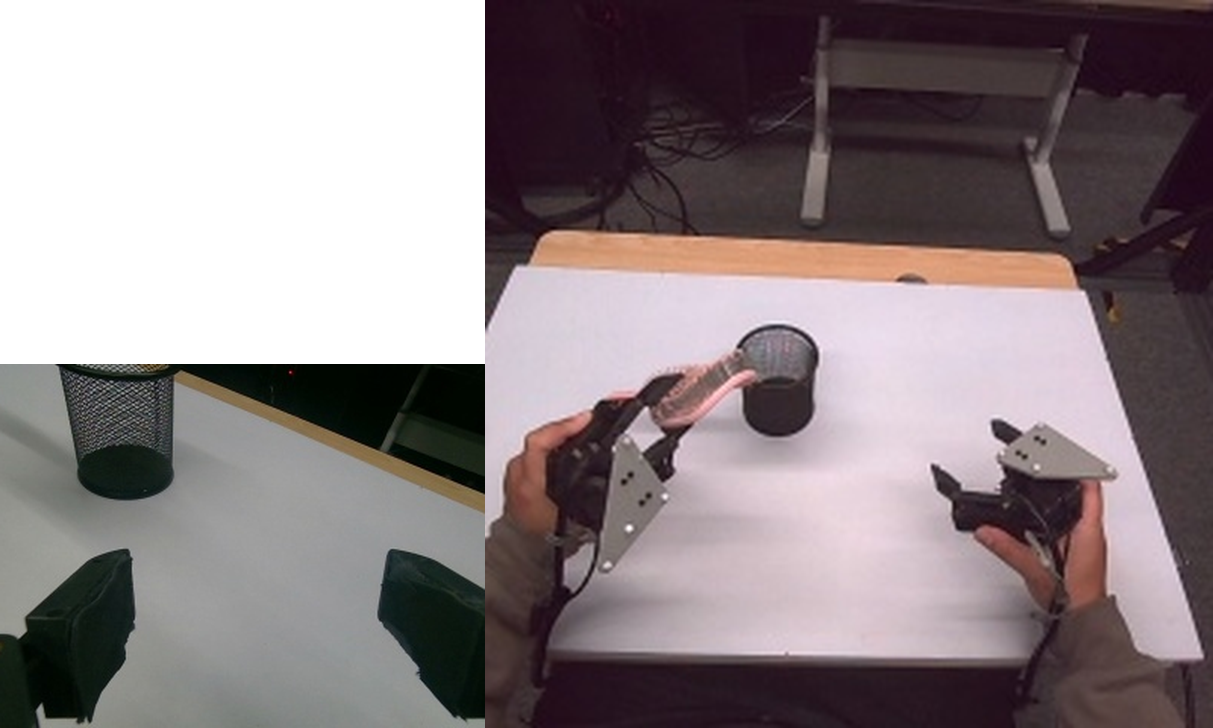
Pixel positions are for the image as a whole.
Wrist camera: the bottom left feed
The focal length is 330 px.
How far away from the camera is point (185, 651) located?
18.2 centimetres

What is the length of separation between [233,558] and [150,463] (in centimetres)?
10.4

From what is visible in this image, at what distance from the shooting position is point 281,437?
0.405m

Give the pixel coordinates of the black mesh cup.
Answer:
(123,428)

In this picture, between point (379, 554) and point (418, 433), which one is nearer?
point (379, 554)

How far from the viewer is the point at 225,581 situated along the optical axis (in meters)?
0.223

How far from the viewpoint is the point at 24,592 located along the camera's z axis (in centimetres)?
19.1

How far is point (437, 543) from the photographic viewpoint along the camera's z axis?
296 mm

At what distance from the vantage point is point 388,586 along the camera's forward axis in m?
0.092

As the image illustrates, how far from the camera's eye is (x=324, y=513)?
0.992 ft

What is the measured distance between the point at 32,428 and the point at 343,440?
15.42 inches

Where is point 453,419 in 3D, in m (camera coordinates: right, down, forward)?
(0.949, -0.570, 1.516)

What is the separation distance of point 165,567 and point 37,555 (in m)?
0.085

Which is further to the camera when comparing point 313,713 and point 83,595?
point 313,713

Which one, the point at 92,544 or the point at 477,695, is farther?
the point at 92,544

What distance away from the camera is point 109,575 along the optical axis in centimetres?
7.9

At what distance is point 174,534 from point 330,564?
12.1 centimetres

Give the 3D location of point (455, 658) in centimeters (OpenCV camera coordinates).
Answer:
(4.5, 2.4, 7.1)
